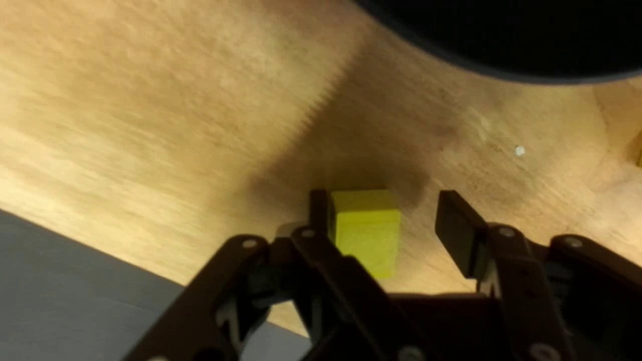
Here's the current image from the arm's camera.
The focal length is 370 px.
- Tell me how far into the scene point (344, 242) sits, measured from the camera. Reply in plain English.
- 15.3 centimetres, roughly.
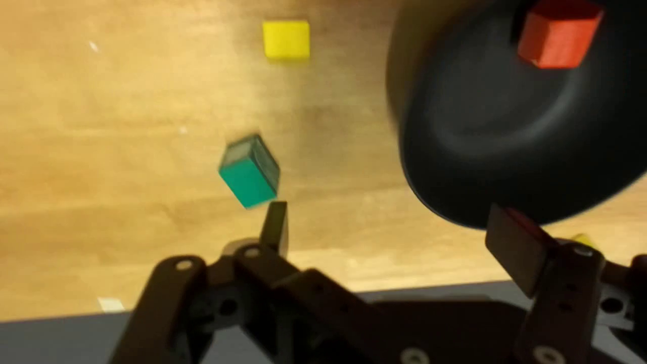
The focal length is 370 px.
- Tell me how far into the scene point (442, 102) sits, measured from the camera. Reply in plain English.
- 26.6 centimetres, roughly.
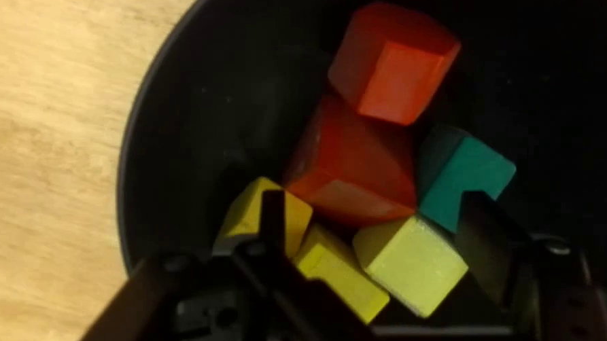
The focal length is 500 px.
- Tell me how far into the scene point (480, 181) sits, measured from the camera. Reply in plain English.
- 17.6 centimetres, roughly.
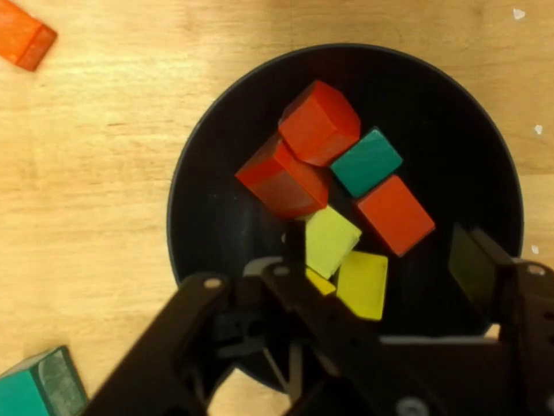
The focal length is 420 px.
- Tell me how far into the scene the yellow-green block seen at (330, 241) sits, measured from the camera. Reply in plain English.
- 22.4 centimetres, roughly.
